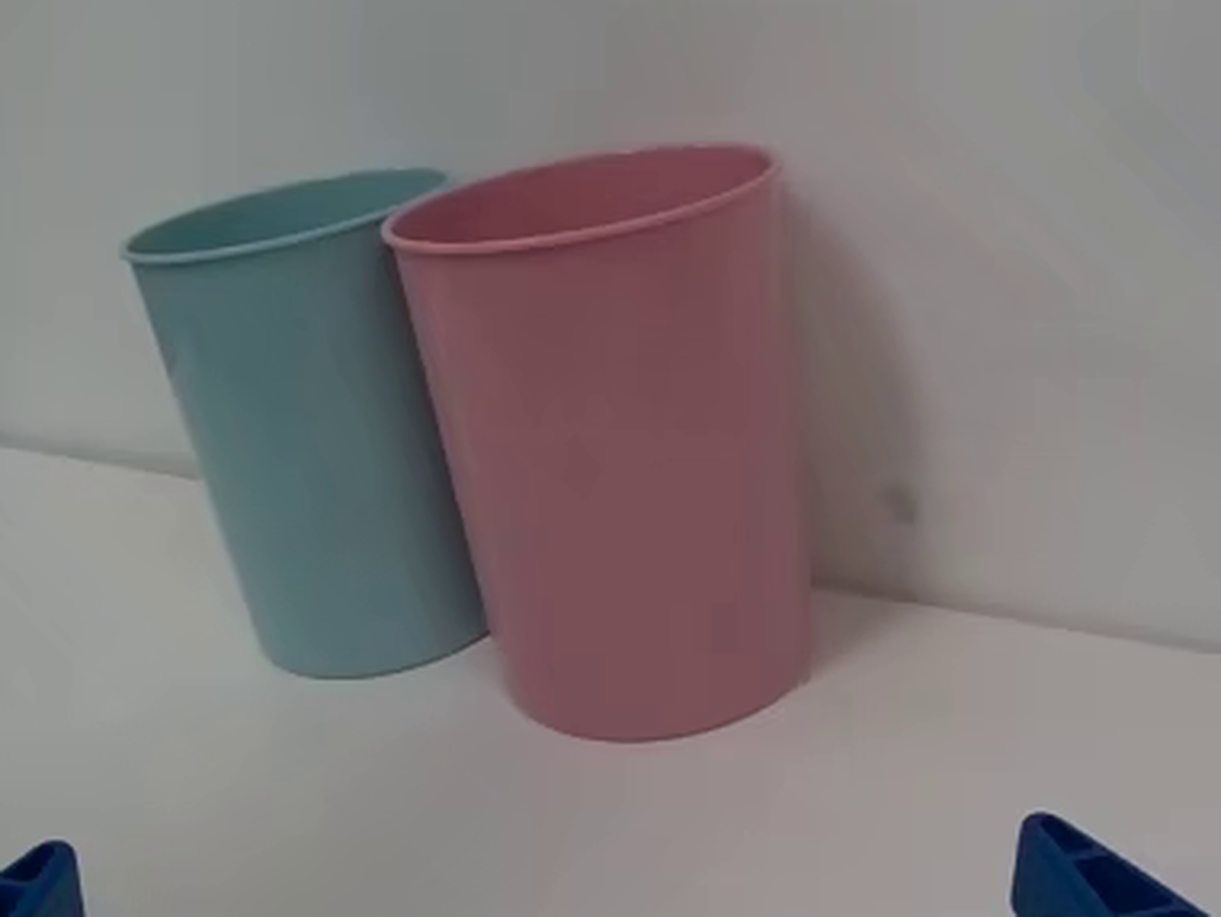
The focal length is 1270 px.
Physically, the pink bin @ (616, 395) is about 26.8 centimetres in length.
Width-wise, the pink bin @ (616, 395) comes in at 14.5 centimetres.
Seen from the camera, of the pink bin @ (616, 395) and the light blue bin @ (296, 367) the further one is the light blue bin.
